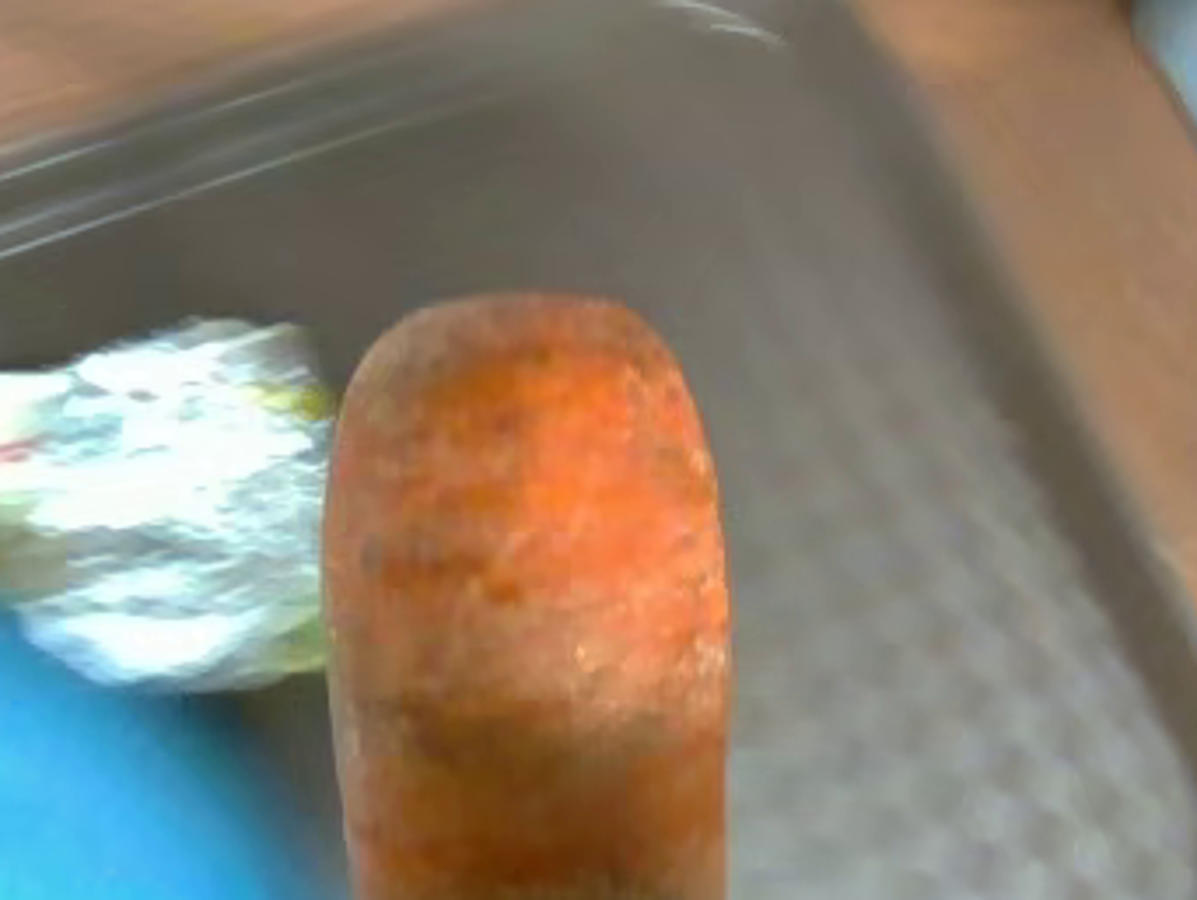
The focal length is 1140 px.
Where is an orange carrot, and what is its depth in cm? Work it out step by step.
Location: (526, 544)
Edges: (341, 765), (722, 765)
Size in the image = 722 − 341 = 381 px
Actual size ≈ 2.6 cm
Depth = focal length × actual size ÷ size in the image = 1140 × 2.6 ÷ 381 = 7.8 cm
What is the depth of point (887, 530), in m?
0.292
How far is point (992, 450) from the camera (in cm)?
29.9
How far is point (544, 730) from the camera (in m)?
0.073
